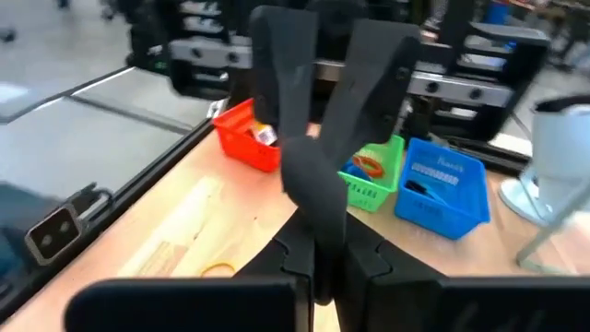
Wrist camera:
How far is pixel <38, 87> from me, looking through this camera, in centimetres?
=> Somewhere near 202.6 cm.
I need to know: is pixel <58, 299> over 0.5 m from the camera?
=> No
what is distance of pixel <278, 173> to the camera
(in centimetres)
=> It's 45.4 cm away.
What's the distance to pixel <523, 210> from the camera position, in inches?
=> The depth is 18.3 in.
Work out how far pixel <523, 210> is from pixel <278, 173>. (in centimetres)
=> roughly 38.6 cm
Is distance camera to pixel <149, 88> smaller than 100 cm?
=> No
